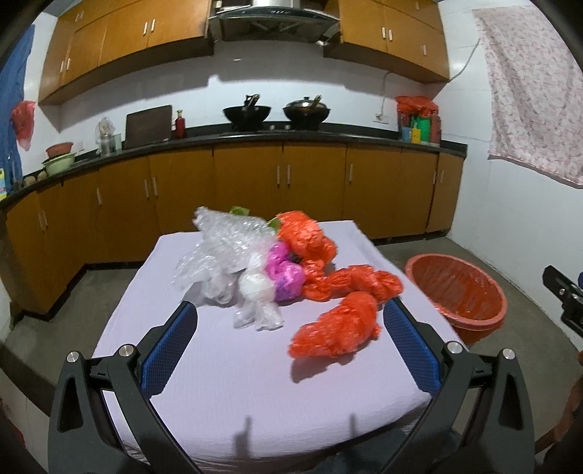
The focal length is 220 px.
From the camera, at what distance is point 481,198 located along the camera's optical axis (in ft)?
4.154

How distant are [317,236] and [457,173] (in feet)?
5.789

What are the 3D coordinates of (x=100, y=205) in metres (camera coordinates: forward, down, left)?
(1.040, -0.199, 1.222)

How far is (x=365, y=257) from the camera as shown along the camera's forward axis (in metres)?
0.467

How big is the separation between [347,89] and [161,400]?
6.762 feet

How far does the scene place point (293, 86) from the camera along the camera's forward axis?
1.470 metres

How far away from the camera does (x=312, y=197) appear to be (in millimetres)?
1306

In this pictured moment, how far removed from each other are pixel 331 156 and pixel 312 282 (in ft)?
3.383

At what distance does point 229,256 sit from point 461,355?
31.4 cm

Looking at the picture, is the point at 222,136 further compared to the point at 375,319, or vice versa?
the point at 222,136

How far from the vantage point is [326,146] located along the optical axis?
3.910 feet

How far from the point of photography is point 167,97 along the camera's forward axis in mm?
1303

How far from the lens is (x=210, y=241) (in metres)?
0.336

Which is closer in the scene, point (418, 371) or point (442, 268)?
point (418, 371)

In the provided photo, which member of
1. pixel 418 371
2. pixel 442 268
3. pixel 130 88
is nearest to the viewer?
pixel 418 371

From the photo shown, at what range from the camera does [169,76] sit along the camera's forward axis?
4.039ft

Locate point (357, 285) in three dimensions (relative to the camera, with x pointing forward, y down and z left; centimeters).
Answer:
(34.1, 7.7, -10.6)

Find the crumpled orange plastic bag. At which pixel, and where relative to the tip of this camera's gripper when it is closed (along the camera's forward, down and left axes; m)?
[337,328], offset (0.108, 0.070, -0.054)
